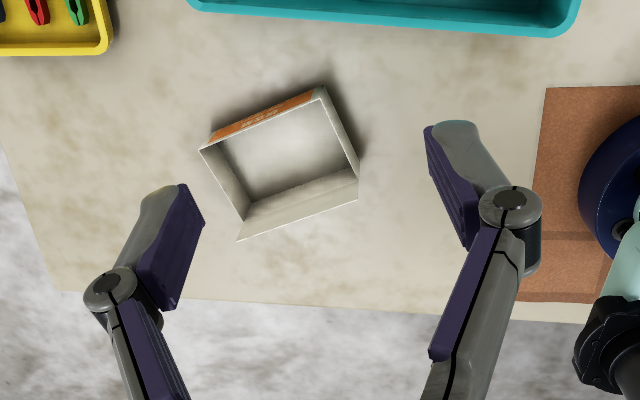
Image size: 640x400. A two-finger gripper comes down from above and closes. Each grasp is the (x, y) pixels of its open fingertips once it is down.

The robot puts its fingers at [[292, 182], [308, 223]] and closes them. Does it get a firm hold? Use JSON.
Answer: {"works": true}

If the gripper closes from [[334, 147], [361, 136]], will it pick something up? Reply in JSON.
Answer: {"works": true}

